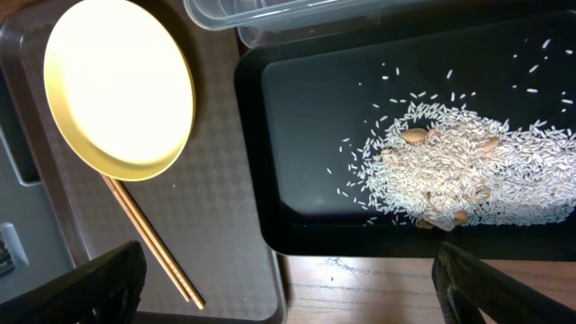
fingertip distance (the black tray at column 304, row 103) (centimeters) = 20
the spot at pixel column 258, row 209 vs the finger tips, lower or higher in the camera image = higher
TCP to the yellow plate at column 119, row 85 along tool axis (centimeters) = 25
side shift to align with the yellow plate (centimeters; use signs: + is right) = -18
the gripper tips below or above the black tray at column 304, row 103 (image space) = below
